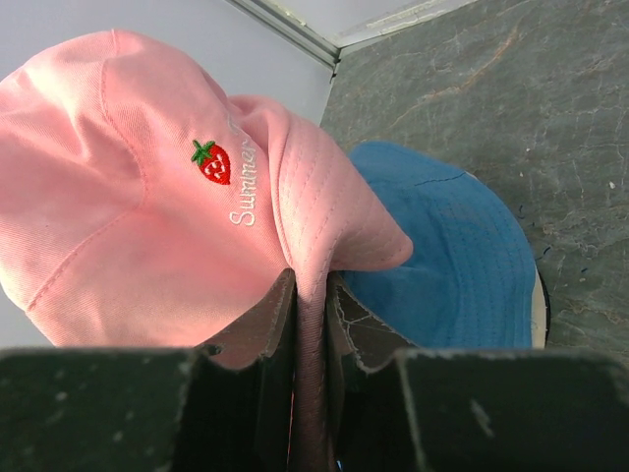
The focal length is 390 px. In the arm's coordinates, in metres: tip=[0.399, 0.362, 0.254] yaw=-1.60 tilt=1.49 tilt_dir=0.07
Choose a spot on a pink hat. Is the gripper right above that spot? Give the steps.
Pink hat: at (160, 196)
Spot straight below the gripper: (425, 318)
Offset right in the image: about -0.022 m
Offset up in the image: about 0.026 m
Image right, in the arm's axes = (cos(yaw), sin(yaw)) = (cos(-1.60), sin(-1.60)) = (-0.029, -1.000)
Image up, in the arm's axes = (-sin(yaw), cos(yaw)) = (1.000, -0.029)
Move = offset right * image right + offset up * image up = -0.022 * (-0.029, -1.000) + 0.026 * (1.000, -0.029) = (0.027, 0.021) m
Target = tip + move = (0.399, 0.362) + (0.027, 0.021) = (0.426, 0.383) m
Distance to move = sqrt(0.027^2 + 0.021^2) = 0.034 m
Lined up (within 0.02 m)? 0.034 >= 0.02, so no
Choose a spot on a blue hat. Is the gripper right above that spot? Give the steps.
Blue hat: at (464, 294)
Spot straight below the gripper: (425, 318)
Offset right in the image: about 0.007 m
Offset up in the image: about 0.017 m
Image right, in the arm's axes = (cos(yaw), sin(yaw)) = (cos(-1.60), sin(-1.60)) = (-0.029, -1.000)
Image up, in the arm's axes = (-sin(yaw), cos(yaw)) = (1.000, -0.029)
Move = offset right * image right + offset up * image up = 0.007 * (-0.029, -1.000) + 0.017 * (1.000, -0.029) = (0.017, -0.007) m
Target = tip + move = (0.399, 0.362) + (0.017, -0.007) = (0.416, 0.355) m
Distance to move = sqrt(0.017^2 + (-0.007)^2) = 0.018 m
Lined up (within 0.02 m)? 0.018 < 0.02, so yes
